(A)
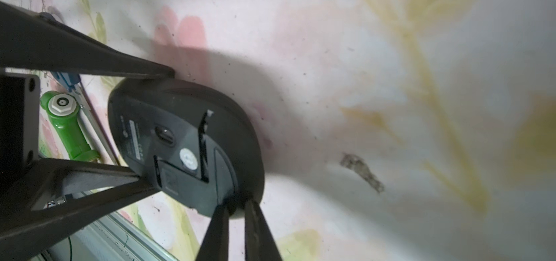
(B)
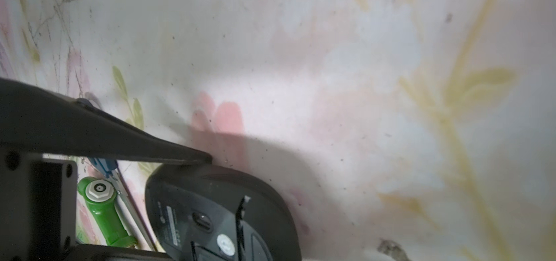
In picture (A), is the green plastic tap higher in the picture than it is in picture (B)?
yes
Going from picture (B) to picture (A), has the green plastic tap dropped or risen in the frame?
risen
